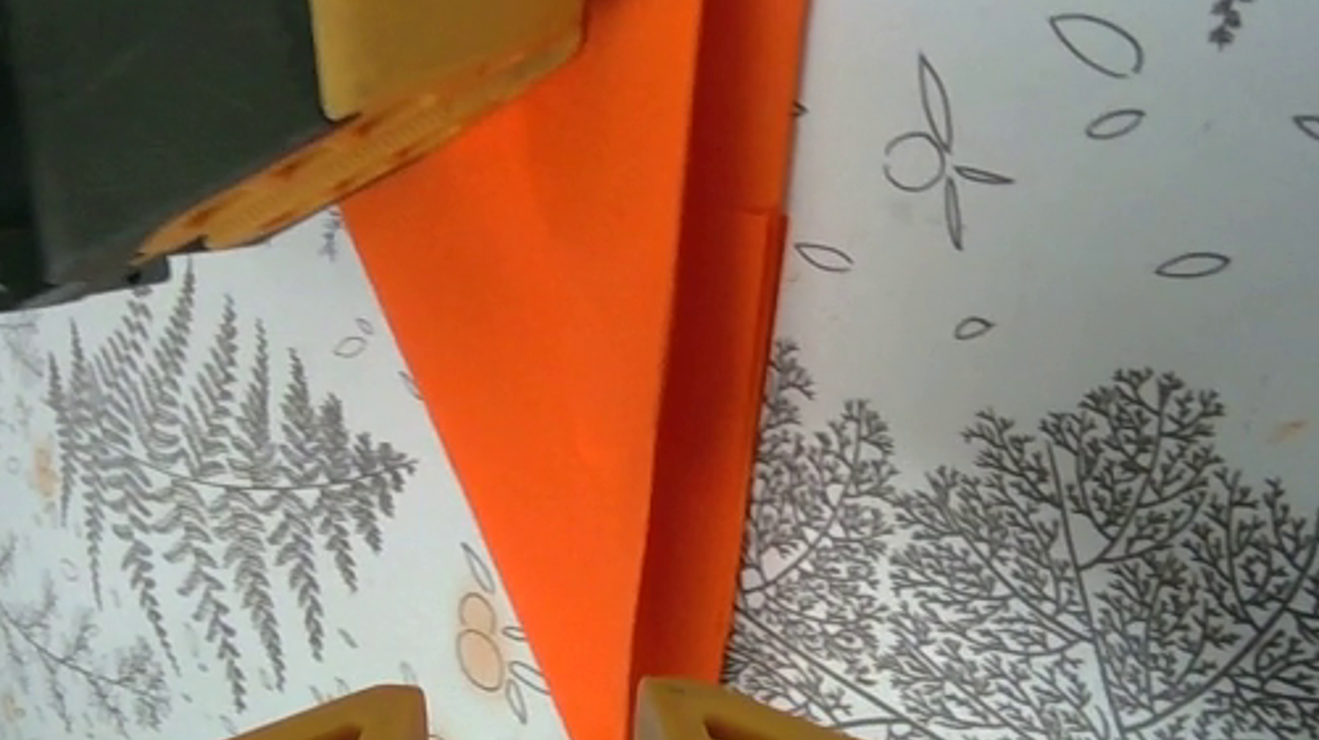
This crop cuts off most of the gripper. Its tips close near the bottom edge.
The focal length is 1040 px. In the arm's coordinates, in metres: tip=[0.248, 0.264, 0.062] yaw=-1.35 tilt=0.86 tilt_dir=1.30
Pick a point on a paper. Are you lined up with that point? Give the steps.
Paper: pixel (575, 254)
Going straight down, the gripper lands at: (819, 602)
Gap right in the picture ≈ -0.036 m
Gap up in the picture ≈ 0.043 m
Picture right, in the arm's axes = (cos(yaw), sin(yaw)) = (cos(-1.35), sin(-1.35)) = (0.219, -0.976)
Picture up, in the arm's axes = (-sin(yaw), cos(yaw)) = (0.976, 0.219)
Move = gap right * picture right + gap up * picture up = -0.036 * (0.219, -0.976) + 0.043 * (0.976, 0.219) = (0.034, 0.045) m
Target = tip + move = (0.248, 0.264) + (0.034, 0.045) = (0.282, 0.309) m
Distance to move = sqrt(0.034^2 + 0.045^2) = 0.056 m
Lined up (within 0.02 m)? 0.056 >= 0.02, so no
